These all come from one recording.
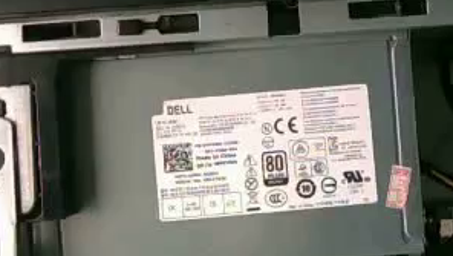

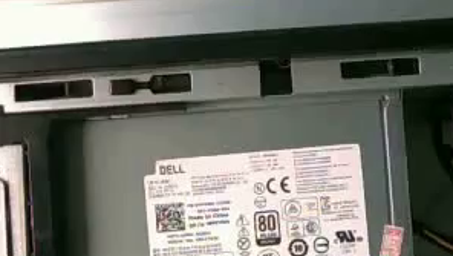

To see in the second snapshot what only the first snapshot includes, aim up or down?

Down

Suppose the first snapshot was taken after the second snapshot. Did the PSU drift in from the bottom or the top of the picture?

The bottom

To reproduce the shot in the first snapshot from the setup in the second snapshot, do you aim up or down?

Down

